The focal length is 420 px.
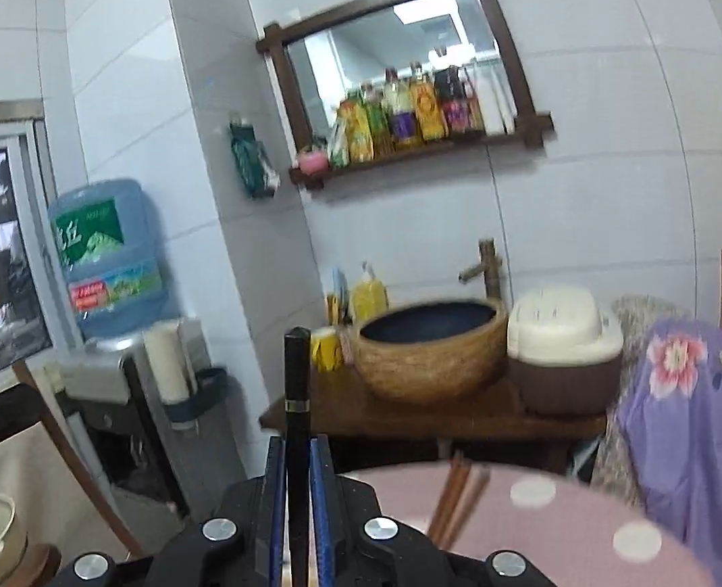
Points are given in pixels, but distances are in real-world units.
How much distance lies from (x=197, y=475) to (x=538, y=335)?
885mm

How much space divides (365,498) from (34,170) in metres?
1.322

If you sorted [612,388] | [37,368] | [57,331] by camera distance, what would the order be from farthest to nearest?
1. [57,331]
2. [37,368]
3. [612,388]

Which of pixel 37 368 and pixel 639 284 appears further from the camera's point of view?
pixel 639 284

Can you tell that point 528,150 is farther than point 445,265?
No

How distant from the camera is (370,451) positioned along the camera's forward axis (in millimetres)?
1046

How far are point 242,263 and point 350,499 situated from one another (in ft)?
3.150

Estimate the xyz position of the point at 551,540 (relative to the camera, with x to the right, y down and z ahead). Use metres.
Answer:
(0.261, 0.303, 0.427)

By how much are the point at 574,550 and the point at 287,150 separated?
126.3cm

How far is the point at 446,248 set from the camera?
1.180 metres

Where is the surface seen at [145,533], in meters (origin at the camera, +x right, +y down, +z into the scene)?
(-0.630, 0.713, 0.968)

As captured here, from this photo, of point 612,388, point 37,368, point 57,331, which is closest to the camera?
point 612,388

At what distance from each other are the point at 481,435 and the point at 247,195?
2.653 ft

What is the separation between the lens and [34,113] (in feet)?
2.941

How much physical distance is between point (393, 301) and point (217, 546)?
1.217 m

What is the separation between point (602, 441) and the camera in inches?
26.46

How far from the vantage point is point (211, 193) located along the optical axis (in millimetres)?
930

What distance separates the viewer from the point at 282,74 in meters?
1.179

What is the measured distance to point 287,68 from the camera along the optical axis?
3.839 feet

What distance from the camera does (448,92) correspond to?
96.3 cm

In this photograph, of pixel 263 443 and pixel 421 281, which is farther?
pixel 421 281

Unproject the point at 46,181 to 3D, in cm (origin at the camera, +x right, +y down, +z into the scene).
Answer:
(-90.9, -37.1, 94.7)

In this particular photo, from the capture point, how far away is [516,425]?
0.733 meters
